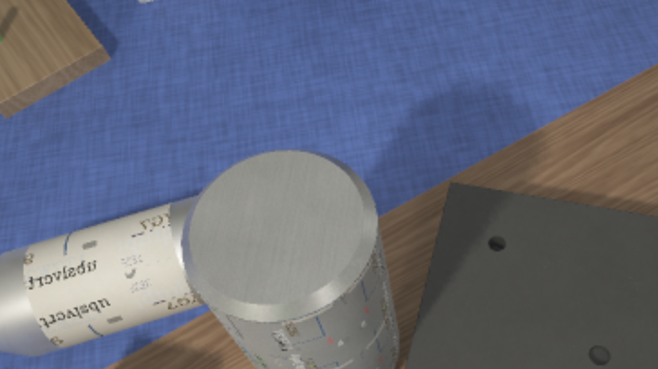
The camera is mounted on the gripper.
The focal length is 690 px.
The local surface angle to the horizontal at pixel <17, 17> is 0°.
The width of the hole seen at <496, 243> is 0.8 centimetres.
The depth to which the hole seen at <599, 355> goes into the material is 0.4 centimetres.
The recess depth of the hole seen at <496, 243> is 1.1 centimetres.
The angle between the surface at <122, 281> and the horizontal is 39°.
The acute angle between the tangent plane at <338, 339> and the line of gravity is 0°.
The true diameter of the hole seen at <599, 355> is 0.9 centimetres.
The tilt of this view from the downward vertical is 34°.
